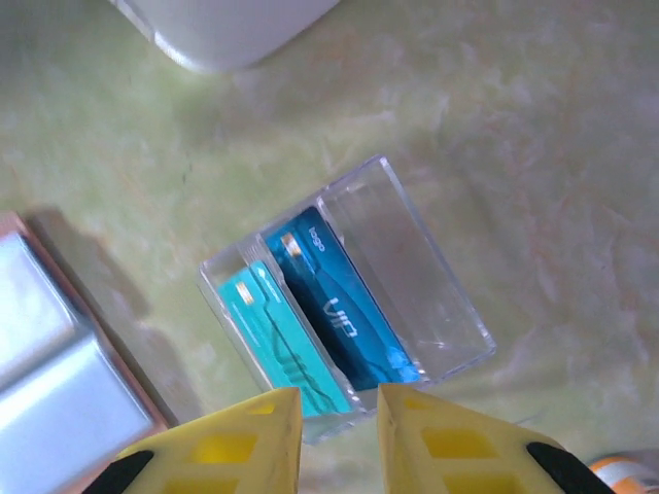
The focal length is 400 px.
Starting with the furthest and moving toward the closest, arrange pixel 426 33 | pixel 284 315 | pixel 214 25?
pixel 426 33 > pixel 214 25 > pixel 284 315

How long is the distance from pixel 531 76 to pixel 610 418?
21.5 centimetres

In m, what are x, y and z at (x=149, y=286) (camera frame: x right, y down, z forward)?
(-0.108, 0.023, 0.235)

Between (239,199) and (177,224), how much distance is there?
0.129 feet

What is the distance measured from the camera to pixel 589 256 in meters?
0.243

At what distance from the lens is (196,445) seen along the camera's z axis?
68mm

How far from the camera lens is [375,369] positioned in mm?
195

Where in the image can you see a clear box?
(412,257)

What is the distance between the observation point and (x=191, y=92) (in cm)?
23.6

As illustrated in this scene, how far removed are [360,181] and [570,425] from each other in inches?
7.74

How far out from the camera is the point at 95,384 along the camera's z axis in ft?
0.729

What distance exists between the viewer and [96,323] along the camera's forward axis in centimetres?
23.0

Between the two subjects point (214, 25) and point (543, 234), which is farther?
point (543, 234)

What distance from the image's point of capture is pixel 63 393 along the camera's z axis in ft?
0.727

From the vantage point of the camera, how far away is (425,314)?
23.9 cm

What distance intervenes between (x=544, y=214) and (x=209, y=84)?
21.5 centimetres

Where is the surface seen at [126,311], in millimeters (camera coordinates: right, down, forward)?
(-122, 38, 235)

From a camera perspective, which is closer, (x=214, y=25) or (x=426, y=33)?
(x=214, y=25)
